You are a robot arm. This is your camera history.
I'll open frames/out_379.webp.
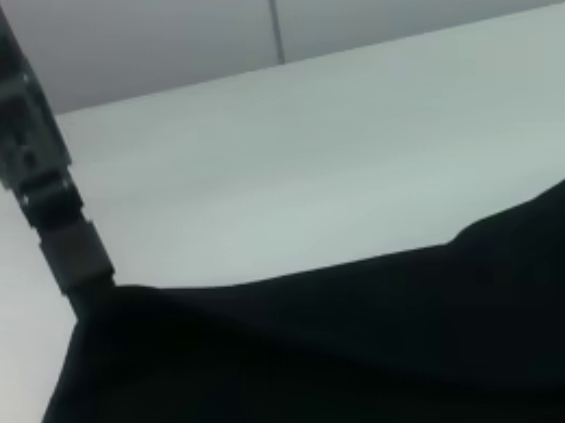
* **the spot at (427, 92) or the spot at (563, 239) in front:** spot at (563, 239)
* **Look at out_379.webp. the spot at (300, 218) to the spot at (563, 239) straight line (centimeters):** 13
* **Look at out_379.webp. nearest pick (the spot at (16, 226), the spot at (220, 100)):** spot at (16, 226)
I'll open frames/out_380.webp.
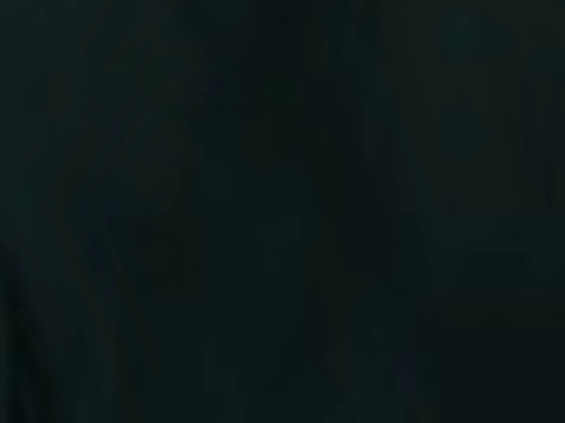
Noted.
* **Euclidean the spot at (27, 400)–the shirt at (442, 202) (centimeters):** 9
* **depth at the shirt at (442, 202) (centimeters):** 24
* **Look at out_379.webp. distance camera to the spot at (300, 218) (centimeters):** 58
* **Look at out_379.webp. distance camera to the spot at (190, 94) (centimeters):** 77
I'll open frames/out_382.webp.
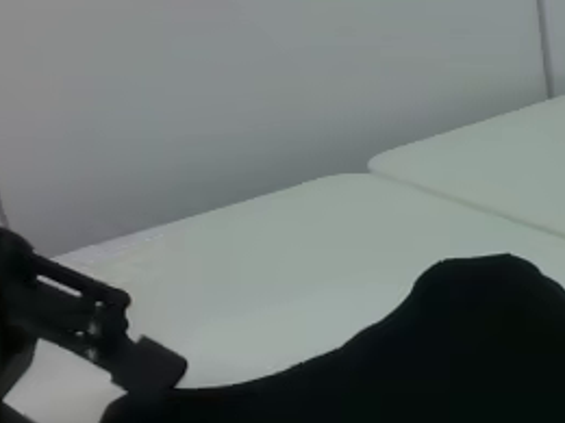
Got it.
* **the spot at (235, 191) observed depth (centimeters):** 89
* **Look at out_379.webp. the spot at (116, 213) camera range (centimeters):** 62
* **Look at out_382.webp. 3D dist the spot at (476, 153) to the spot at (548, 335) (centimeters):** 32
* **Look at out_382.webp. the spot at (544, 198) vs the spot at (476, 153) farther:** spot at (476, 153)
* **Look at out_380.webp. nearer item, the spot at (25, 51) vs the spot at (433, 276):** spot at (433, 276)
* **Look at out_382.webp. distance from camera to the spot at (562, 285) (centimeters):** 60
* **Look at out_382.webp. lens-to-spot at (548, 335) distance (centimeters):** 55
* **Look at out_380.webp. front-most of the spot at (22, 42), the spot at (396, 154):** spot at (396, 154)
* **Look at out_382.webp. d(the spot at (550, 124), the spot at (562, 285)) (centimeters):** 30
